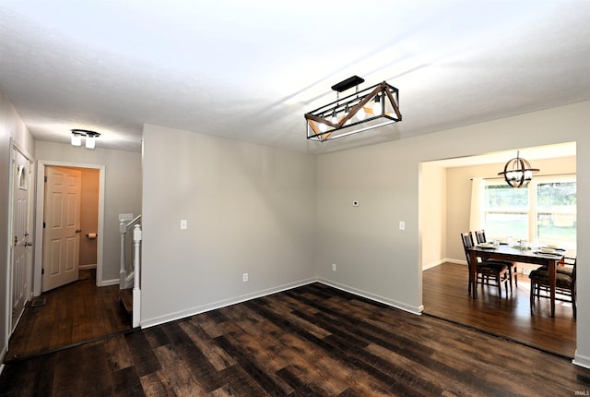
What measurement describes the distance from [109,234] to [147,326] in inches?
93.5

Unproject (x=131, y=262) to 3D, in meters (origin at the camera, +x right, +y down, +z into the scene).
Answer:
(-2.92, 1.14, 4.88)

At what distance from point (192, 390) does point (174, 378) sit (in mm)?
253

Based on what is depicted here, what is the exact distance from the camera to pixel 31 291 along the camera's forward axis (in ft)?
13.6

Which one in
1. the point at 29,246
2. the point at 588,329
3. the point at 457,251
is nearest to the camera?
the point at 588,329

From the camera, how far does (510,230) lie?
20.1 feet

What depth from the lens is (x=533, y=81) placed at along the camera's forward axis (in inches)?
83.8

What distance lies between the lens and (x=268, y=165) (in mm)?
4523

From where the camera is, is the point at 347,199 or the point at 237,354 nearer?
the point at 237,354

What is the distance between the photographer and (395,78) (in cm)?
209

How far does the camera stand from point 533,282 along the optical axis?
3914 mm

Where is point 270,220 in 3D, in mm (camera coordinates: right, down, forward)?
(-406, 360, 4547)

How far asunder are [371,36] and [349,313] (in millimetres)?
3283

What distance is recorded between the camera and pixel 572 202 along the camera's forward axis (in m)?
5.23

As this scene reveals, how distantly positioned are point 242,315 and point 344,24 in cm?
343

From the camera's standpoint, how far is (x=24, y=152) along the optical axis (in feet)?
11.1

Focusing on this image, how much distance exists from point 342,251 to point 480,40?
3.67 m

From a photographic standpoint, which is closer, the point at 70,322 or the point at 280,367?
the point at 280,367

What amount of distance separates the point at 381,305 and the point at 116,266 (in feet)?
15.0

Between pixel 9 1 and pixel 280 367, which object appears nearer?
pixel 9 1

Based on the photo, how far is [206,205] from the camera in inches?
150

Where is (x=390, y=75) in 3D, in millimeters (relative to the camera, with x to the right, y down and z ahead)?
(708, -913, 2031)

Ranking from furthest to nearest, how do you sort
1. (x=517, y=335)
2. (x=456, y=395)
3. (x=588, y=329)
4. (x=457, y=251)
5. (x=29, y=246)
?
1. (x=457, y=251)
2. (x=29, y=246)
3. (x=517, y=335)
4. (x=588, y=329)
5. (x=456, y=395)
